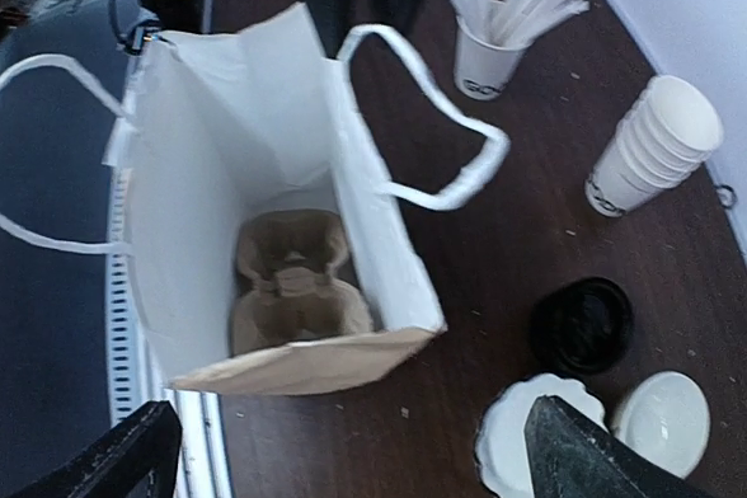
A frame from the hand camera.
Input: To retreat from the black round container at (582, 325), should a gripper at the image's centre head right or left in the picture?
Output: Left
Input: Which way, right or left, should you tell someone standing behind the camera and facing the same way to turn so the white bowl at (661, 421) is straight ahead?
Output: Right
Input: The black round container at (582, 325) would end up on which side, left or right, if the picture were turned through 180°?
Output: Left
